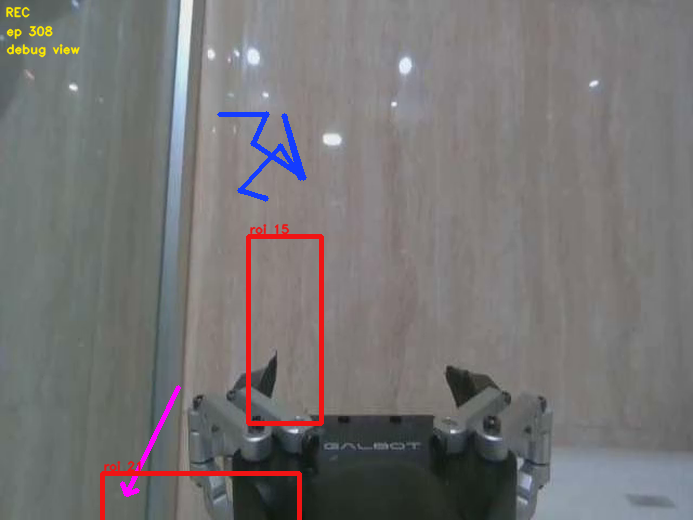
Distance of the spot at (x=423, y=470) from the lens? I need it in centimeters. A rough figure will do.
~11 centimetres

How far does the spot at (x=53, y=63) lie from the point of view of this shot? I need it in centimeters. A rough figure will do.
~56 centimetres

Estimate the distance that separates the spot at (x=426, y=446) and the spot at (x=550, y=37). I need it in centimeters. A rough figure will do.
~62 centimetres

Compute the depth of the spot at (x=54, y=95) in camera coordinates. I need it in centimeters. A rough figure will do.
~55 centimetres

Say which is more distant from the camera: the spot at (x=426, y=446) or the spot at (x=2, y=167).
the spot at (x=2, y=167)

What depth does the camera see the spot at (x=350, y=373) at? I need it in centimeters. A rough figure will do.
~50 centimetres

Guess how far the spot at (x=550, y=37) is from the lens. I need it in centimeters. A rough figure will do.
~55 centimetres

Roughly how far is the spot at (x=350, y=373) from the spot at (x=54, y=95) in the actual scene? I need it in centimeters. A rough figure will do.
~57 centimetres

